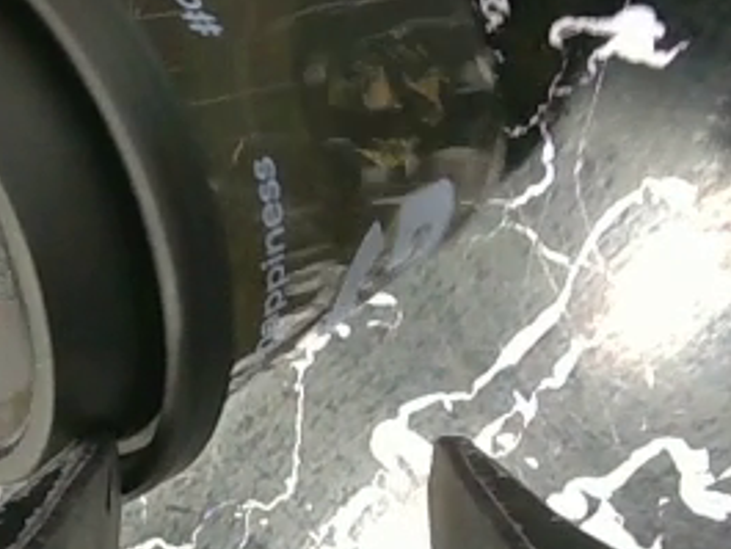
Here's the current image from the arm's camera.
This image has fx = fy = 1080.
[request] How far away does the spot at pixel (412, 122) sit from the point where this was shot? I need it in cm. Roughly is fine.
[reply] 18 cm
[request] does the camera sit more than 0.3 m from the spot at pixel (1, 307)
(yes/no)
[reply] no
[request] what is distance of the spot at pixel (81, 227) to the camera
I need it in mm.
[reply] 134 mm
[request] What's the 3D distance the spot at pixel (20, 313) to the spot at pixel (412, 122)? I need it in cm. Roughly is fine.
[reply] 7 cm
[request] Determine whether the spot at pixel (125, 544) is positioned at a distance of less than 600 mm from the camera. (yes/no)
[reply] yes
